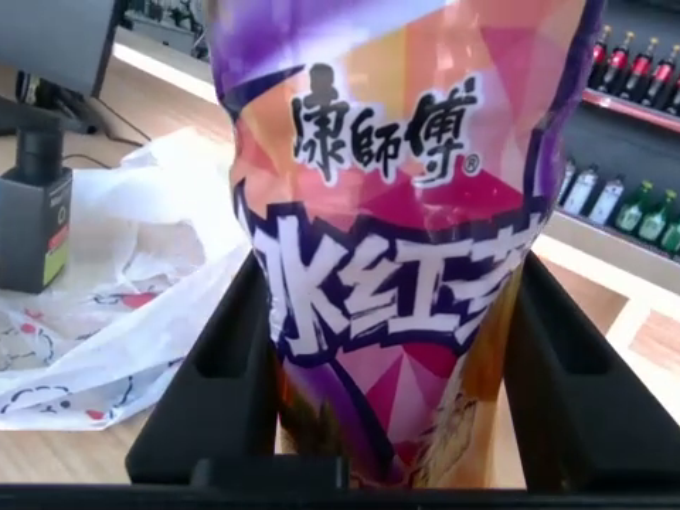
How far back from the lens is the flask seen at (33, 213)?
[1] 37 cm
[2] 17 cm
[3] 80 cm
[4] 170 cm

1

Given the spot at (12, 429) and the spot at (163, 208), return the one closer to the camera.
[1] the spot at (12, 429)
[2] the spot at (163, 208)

1

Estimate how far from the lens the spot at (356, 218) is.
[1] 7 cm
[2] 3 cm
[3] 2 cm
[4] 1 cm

1

